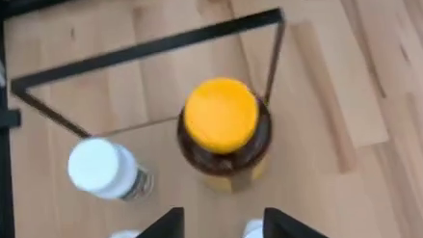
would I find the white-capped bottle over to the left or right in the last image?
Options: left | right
left
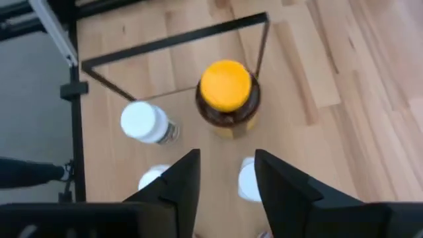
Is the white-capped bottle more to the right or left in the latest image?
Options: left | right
left
